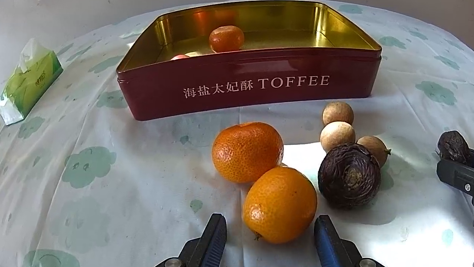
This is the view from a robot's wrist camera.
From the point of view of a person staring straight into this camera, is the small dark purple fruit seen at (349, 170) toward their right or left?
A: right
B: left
B
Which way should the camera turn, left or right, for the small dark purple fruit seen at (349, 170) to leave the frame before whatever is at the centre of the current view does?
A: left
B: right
A
